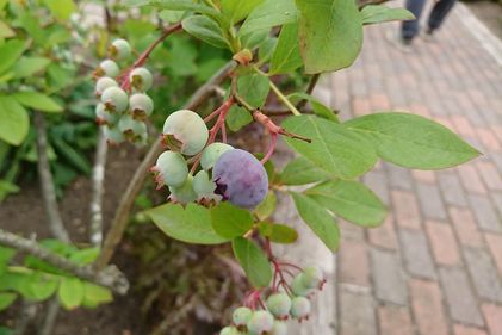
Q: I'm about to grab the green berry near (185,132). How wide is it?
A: About 1 cm.
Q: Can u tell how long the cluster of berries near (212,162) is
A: About 3 cm.
